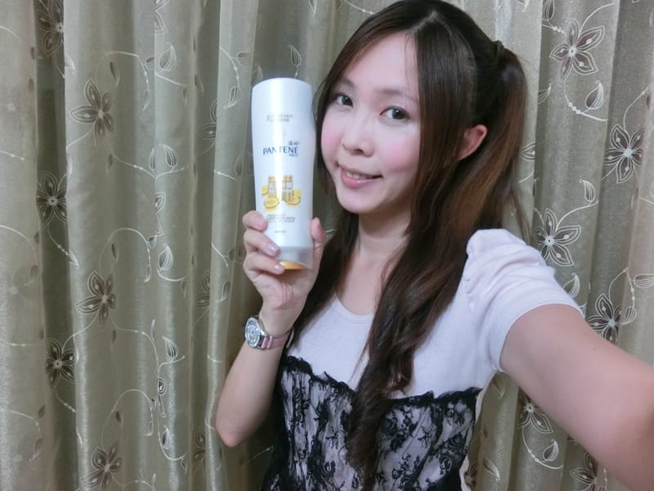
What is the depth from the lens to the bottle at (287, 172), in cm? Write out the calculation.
Edges: (281, 77), (289, 268)
Physical size across the view ≈ 20.7 cm
Size in the image = sqrt((289 - 281)^2 + (268 - 77)^2) = 191 px
Focal length ≈ 450 px
Distance from the camera = focal length * physical size / size in the image = 450 * 20.7 / 191 = 48.8 cm
